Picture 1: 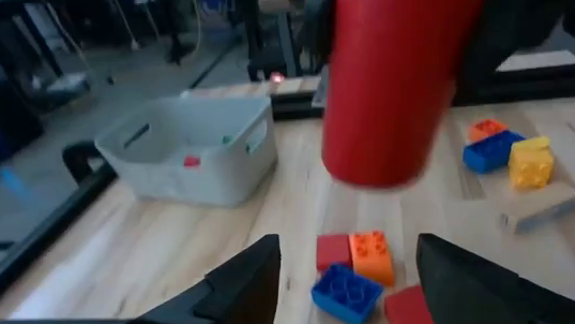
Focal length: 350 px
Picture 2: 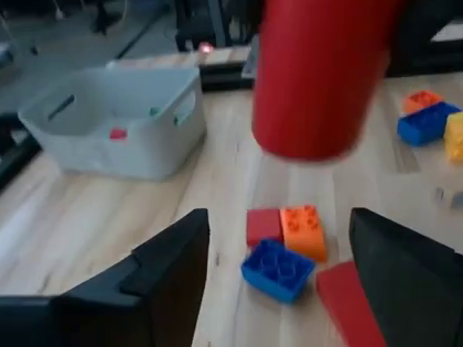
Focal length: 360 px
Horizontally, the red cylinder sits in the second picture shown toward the right.
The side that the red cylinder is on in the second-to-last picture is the right.
